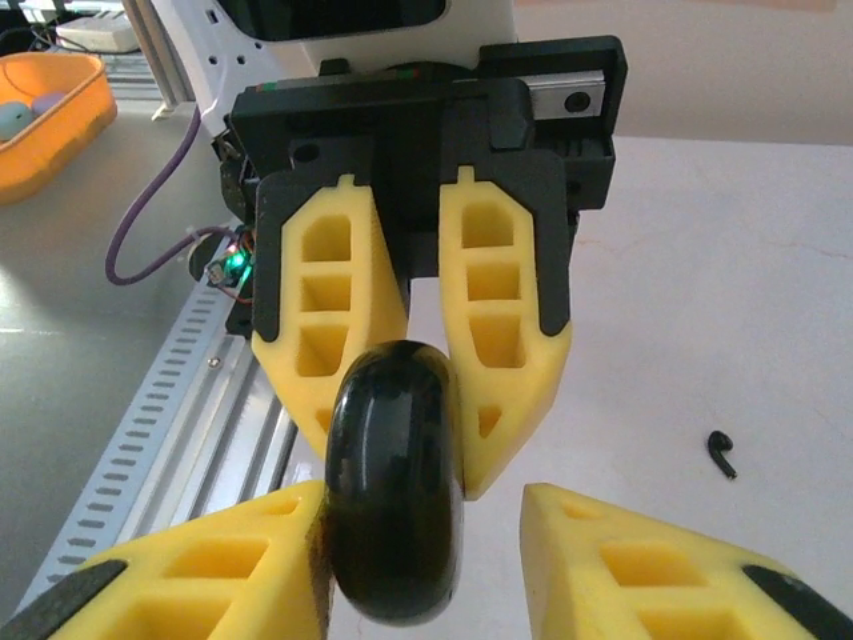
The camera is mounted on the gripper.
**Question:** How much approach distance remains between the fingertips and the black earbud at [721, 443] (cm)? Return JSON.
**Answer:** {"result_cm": 21.2}

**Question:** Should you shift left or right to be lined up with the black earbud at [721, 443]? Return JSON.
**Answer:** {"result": "right"}

